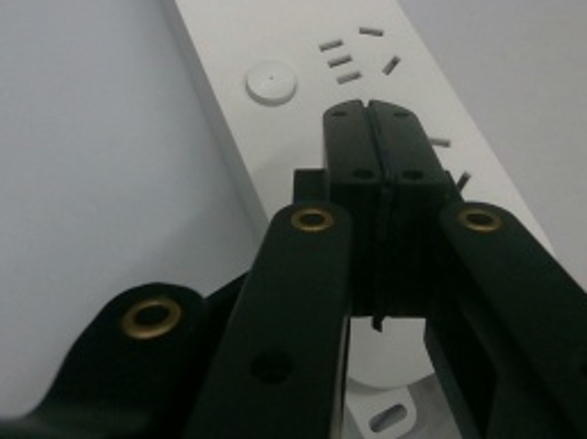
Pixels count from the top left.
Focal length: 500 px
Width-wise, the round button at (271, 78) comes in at 1.4 centimetres.
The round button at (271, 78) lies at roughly 14.5 centimetres from the camera.
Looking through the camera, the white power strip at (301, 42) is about 15.4 centimetres away.
